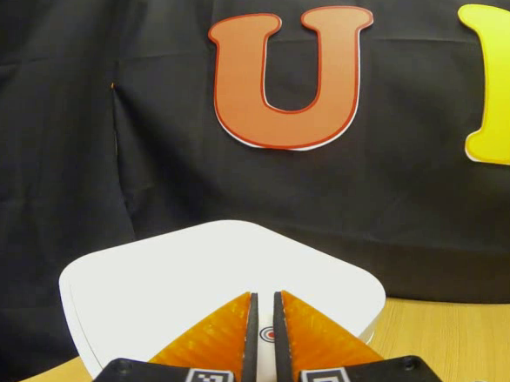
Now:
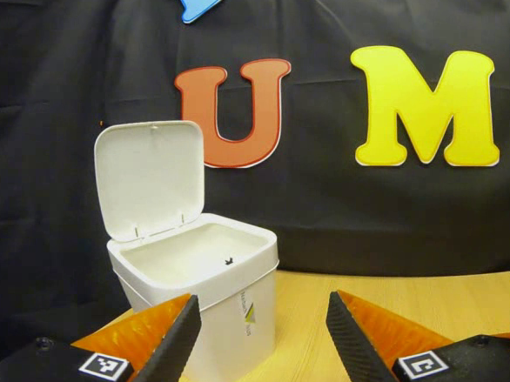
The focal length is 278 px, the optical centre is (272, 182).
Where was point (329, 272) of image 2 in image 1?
[399, 296]
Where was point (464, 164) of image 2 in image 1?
out of view
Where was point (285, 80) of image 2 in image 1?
[366, 34]
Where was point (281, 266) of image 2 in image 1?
hidden
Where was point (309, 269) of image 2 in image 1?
hidden
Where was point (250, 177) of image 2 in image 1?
[308, 164]
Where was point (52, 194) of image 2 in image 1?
[44, 173]
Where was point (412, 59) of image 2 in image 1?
out of view
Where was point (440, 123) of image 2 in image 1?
out of view
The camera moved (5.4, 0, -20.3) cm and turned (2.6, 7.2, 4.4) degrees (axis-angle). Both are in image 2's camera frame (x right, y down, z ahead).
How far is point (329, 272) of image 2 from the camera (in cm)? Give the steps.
Match in image 1: (399, 296)
Lens distortion: too large to triangulate
Depth by eye ~ 68.9 cm
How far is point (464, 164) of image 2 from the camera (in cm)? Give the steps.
Match in image 1: out of view, so can't triangulate
Depth by eye ~ 50.4 cm
